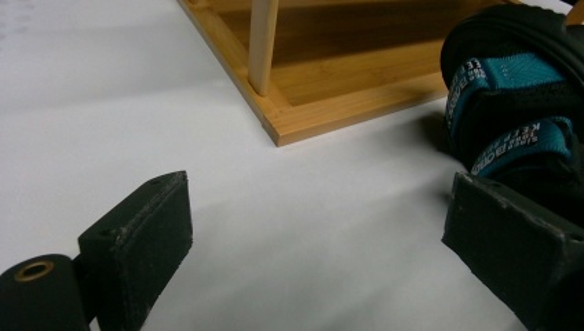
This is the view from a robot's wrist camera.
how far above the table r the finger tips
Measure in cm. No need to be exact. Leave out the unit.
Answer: 4
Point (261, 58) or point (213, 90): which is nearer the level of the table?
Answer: point (213, 90)
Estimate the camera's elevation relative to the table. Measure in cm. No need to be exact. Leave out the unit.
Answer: 13
